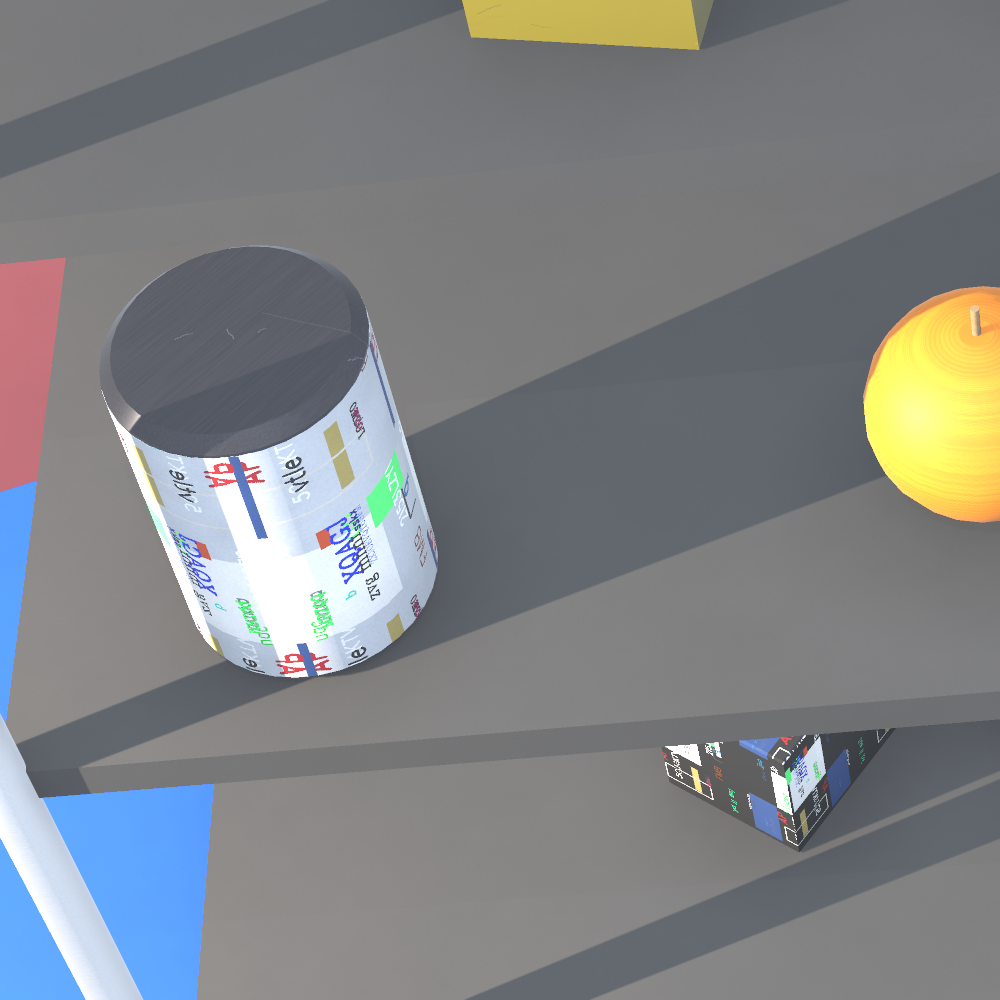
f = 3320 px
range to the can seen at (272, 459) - 871 mm
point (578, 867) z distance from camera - 1160 mm
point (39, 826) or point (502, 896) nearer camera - Point (39, 826)
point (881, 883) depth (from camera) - 1136 mm
